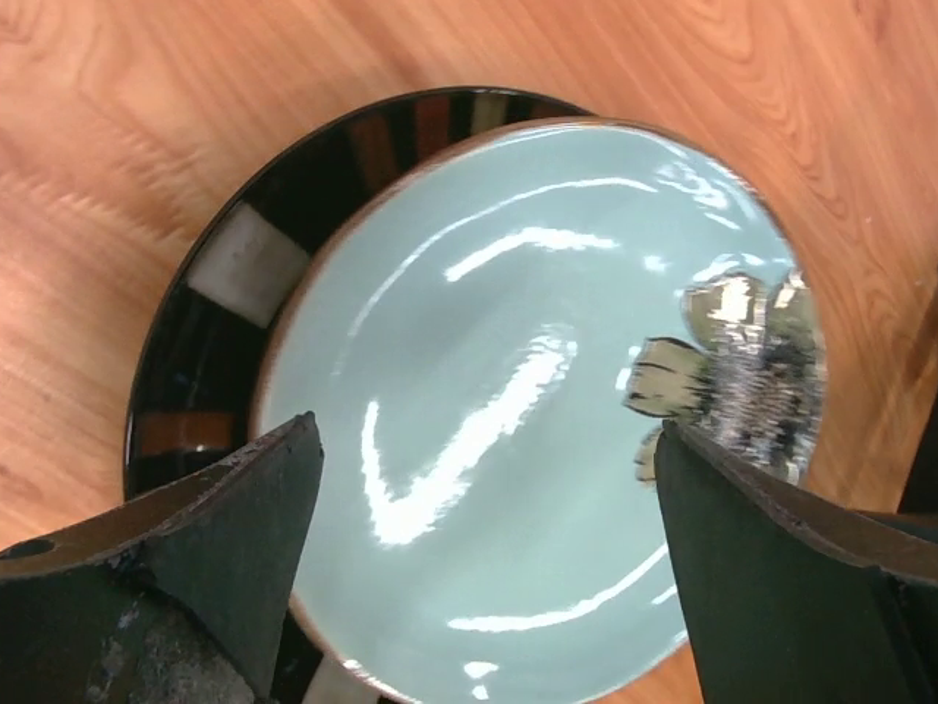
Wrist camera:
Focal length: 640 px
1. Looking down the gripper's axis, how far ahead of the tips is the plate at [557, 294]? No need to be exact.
Roughly 6 centimeters
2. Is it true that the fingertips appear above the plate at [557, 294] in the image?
Nope
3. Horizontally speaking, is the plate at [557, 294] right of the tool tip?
Yep
